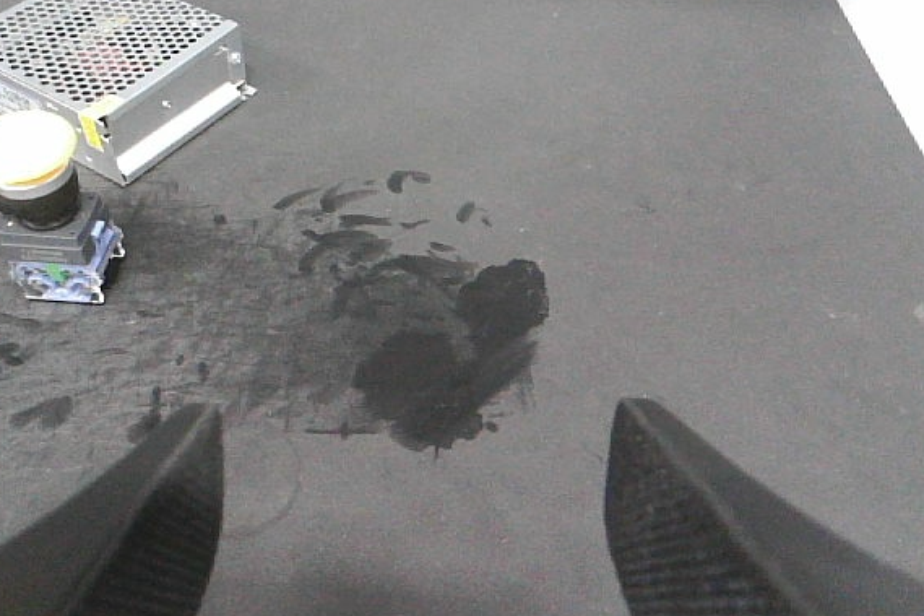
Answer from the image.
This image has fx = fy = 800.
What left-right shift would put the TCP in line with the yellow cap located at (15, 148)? Left by 14.4 cm
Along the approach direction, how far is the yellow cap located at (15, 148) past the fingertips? 19.0 cm
